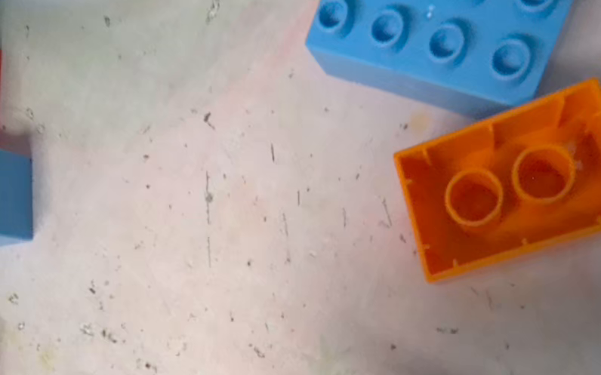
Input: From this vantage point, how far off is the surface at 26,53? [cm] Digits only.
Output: 22.5
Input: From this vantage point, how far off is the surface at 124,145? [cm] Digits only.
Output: 19.6
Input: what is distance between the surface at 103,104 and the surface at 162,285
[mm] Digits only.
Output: 72
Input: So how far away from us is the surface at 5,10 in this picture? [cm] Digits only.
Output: 23.5
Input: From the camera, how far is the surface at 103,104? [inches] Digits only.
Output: 8.0
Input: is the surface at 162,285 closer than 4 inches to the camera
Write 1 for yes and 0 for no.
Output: 0
